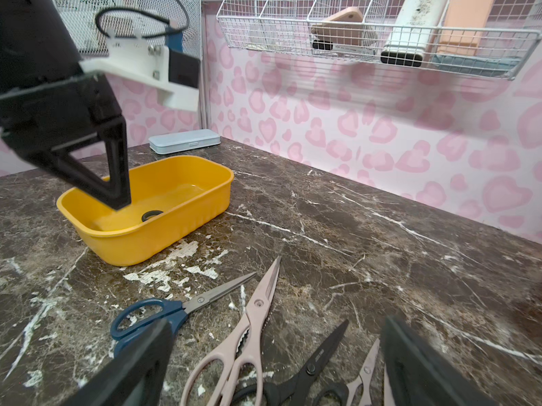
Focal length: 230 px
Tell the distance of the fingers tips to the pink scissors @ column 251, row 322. About 17.6 cm.
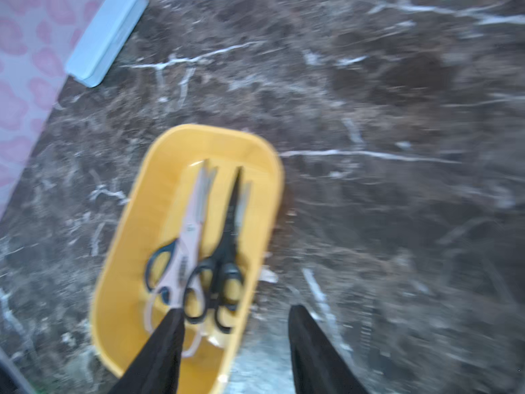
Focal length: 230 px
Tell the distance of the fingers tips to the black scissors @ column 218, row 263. About 16.9 cm.
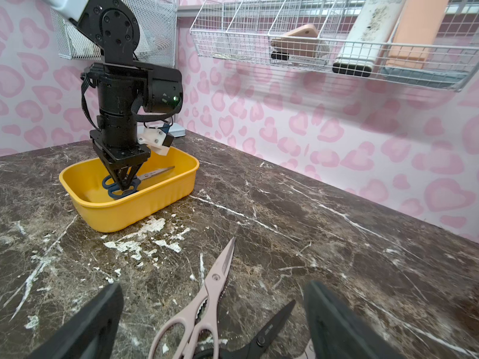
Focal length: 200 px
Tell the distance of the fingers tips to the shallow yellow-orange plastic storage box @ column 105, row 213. About 26.7 cm.
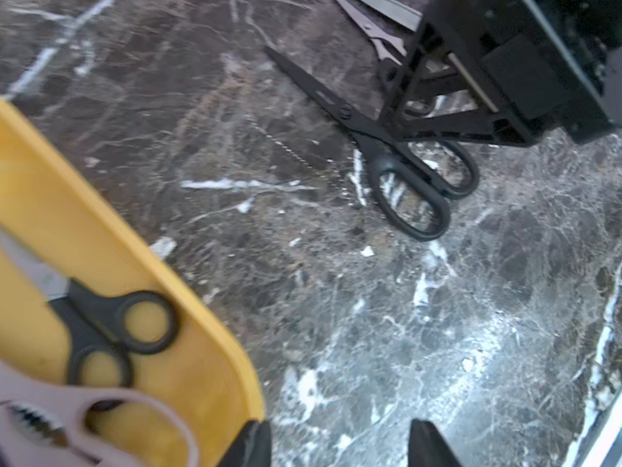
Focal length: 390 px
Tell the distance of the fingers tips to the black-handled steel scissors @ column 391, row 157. About 19.3 cm.
